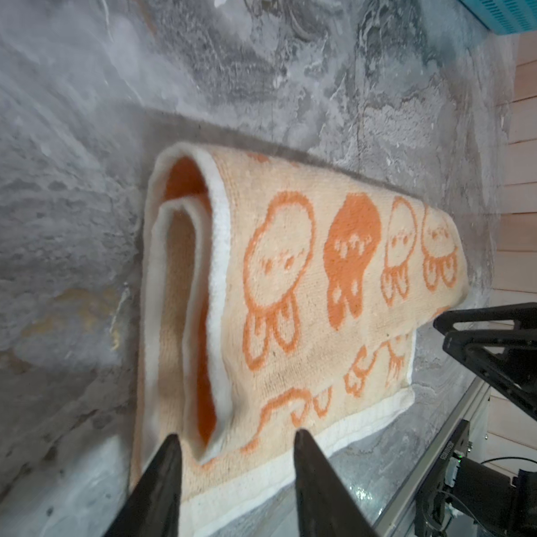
how much do i slide the jaws over and up or down so they're lined up on the cartoon towel at (301, 267)
Report lengths in cm. A rough figure will do. Number only. Use signs: + is right and down. (+3, -3)
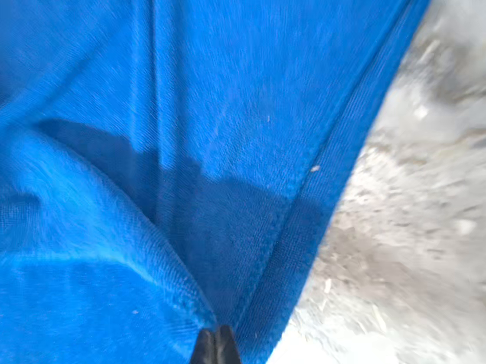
how much do i slide the jaws over and up or down so they're lined up on the blue towel at (107, 167)
Report lengths in cm. A rough figure will do. Number only. Positive means right and down. (-5, -2)
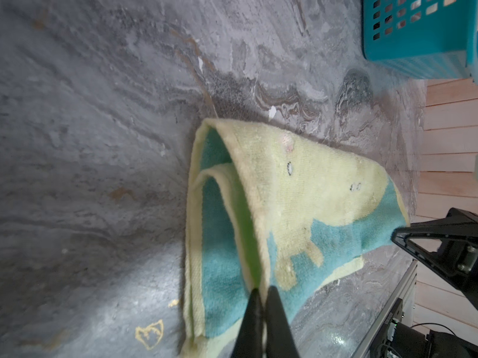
how much do i slide the jaws over and up or down so they're lined up on the mint-green basket at (421, 36)
Report lengths in cm. A rough figure will do. Number only. Count right and down as positive. (+16, -12)
